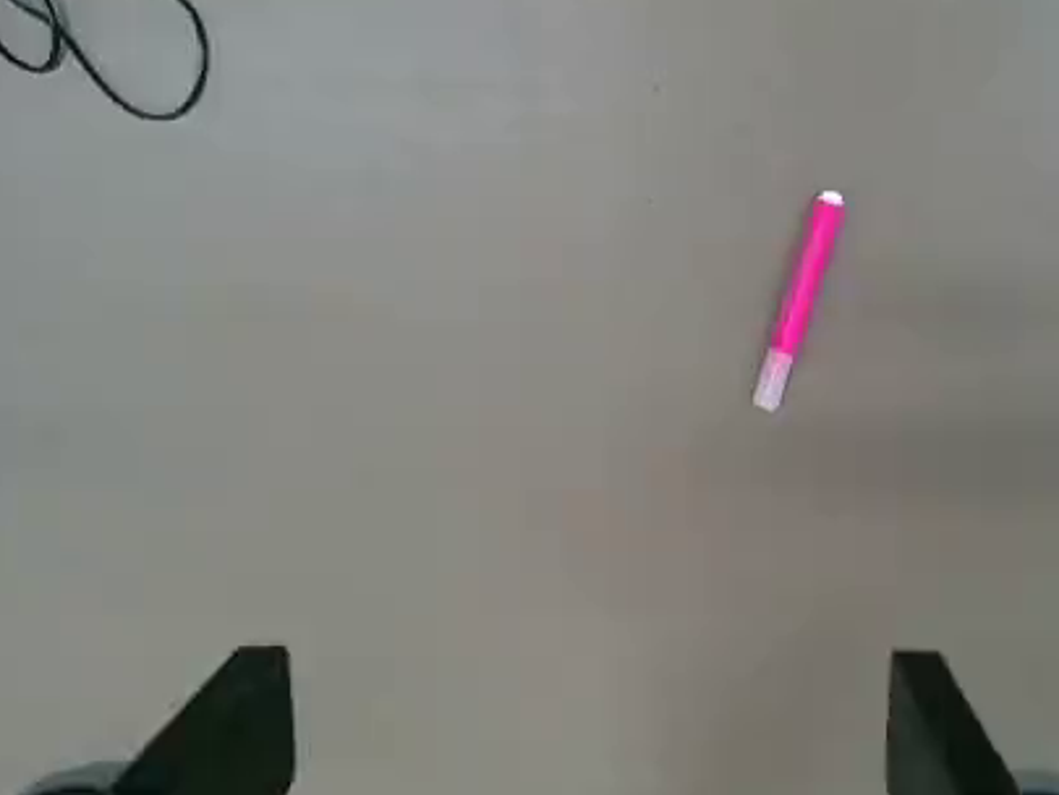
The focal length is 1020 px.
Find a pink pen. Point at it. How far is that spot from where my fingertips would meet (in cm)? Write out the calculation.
Where the fingertips would meet: at (597, 665), depth ≈ 15.6 cm
Pink pen: at (830, 205), depth ≈ 58.3 cm
Forward = object depth - fingertip depth = 58.3 - 15.6 = 42.7 cm
Right of the fingertips ≈ 11.1 cm
Down from the fingertips ≈ -12.6 cm
Total distance = √(forward² + right² + down²) = √(42.7² + 11.1² + (-12.6)²) = 45.9 cm
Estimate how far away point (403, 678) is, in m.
0.651
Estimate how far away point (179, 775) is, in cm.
10.7
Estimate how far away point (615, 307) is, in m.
0.606
